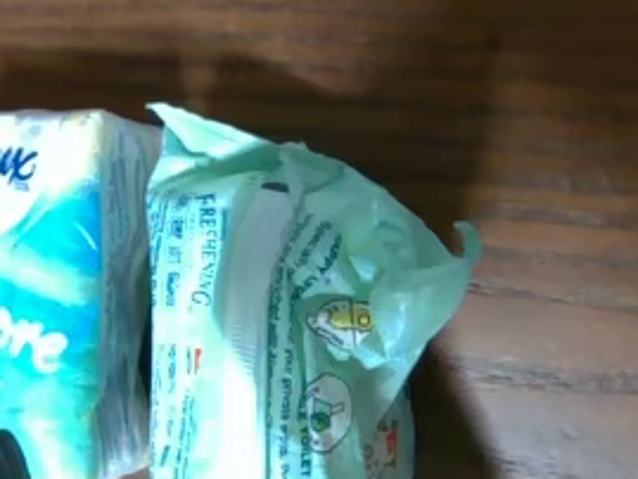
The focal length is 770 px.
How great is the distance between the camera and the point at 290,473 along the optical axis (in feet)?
0.406

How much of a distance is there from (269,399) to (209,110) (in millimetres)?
71

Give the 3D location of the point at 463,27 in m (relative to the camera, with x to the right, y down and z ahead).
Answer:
(0.029, -0.042, 0.149)

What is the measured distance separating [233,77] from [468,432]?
0.089 meters

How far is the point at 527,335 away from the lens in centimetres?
15.1

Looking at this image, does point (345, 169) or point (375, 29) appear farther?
point (375, 29)

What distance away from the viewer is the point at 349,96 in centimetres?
15.8

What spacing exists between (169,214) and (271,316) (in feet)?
0.105

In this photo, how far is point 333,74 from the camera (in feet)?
0.522

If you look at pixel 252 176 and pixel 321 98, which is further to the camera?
pixel 321 98

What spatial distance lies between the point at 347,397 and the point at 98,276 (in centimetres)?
5.2

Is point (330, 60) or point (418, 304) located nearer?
point (418, 304)

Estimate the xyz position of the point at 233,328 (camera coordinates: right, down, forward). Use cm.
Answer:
(-1.4, 1.4, 12.7)

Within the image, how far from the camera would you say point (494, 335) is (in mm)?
153

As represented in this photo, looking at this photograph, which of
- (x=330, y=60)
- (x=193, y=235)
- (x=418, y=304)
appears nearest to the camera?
(x=418, y=304)

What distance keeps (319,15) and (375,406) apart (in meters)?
0.080

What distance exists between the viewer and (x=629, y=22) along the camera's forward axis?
0.139 metres

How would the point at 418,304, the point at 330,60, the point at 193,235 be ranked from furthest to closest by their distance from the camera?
the point at 330,60
the point at 193,235
the point at 418,304

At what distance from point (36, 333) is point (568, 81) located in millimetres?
110

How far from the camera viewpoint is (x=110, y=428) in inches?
6.02

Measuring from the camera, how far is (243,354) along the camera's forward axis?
12.6 cm

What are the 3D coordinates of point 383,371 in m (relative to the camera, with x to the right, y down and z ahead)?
(0.011, 0.022, 0.132)

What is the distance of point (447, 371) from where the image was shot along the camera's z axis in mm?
158
